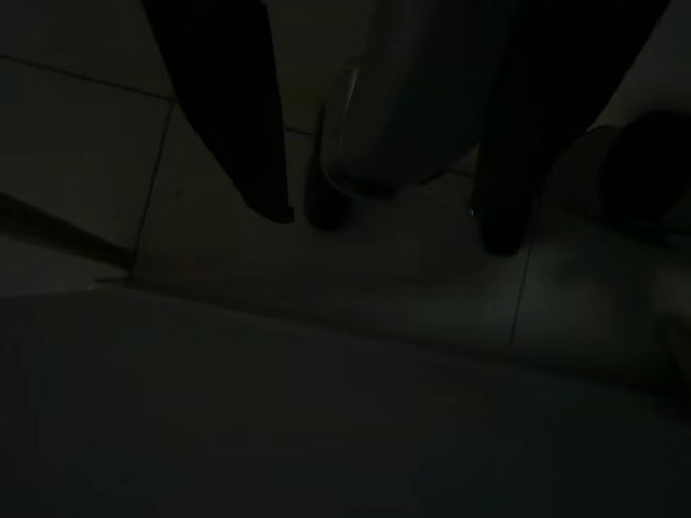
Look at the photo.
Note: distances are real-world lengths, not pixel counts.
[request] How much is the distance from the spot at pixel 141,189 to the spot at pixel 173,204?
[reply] ~1.9 inches
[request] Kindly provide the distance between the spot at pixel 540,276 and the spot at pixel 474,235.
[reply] ~4.6 inches
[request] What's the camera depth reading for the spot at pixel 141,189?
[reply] ~23.0 inches
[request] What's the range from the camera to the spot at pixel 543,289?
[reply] ~24.7 inches
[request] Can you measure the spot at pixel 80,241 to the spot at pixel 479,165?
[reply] ~20.5 inches
